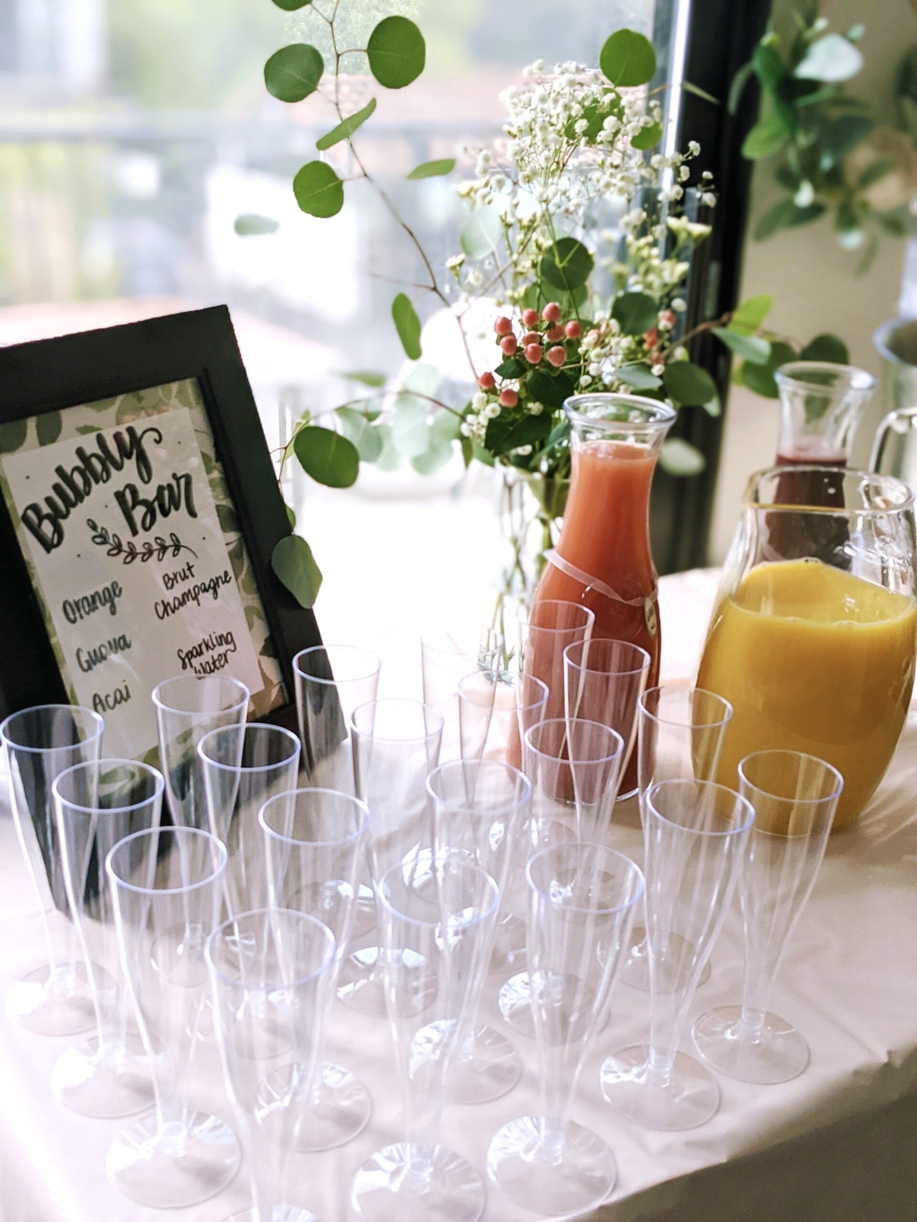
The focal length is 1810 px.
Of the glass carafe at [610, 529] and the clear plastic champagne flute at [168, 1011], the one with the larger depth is the glass carafe.
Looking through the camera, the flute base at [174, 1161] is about 783 mm away.
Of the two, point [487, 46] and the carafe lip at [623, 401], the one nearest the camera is the carafe lip at [623, 401].
